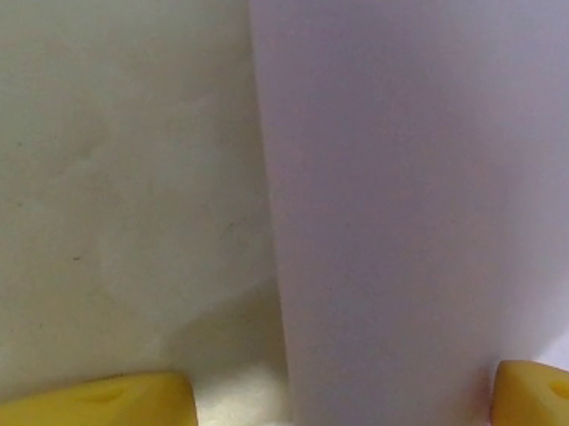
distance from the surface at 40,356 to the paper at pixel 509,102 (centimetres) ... 7.0
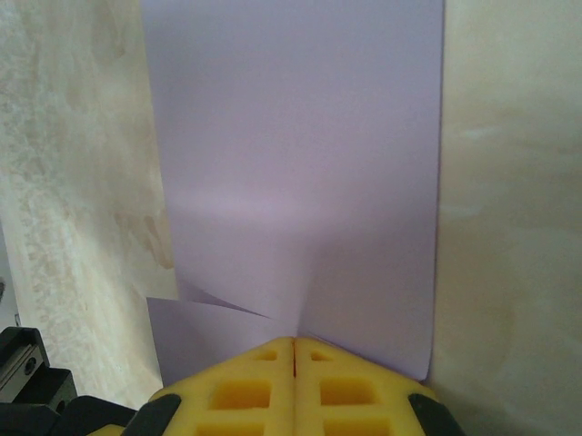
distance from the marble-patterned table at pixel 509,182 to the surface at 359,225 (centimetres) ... 2.9
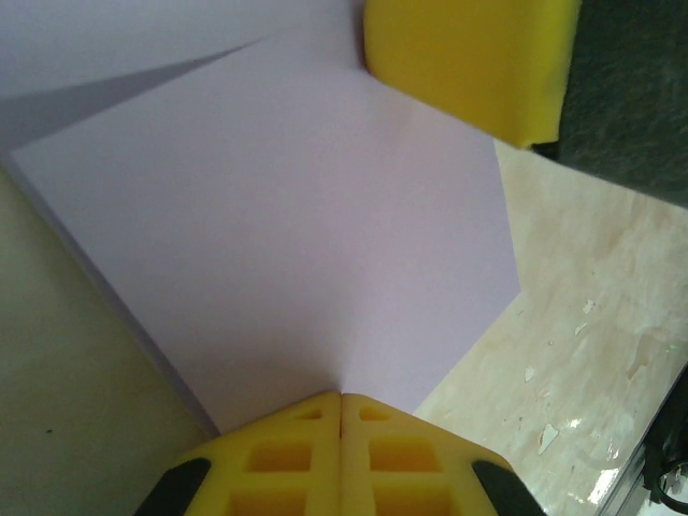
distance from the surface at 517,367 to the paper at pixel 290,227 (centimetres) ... 10.7
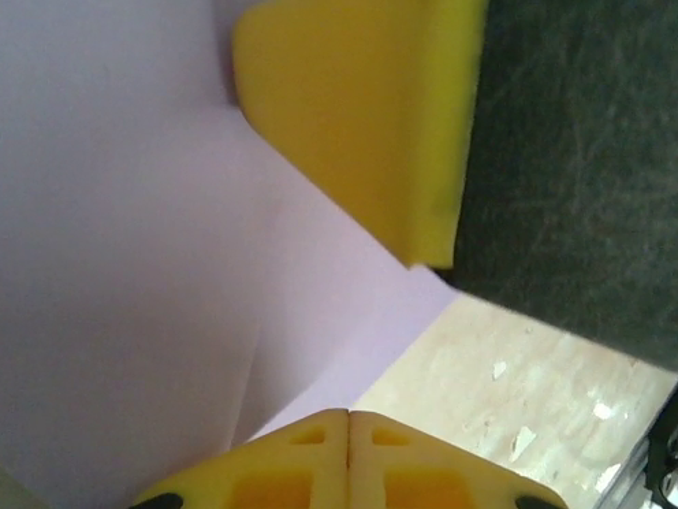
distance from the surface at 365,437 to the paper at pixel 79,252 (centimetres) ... 4.8
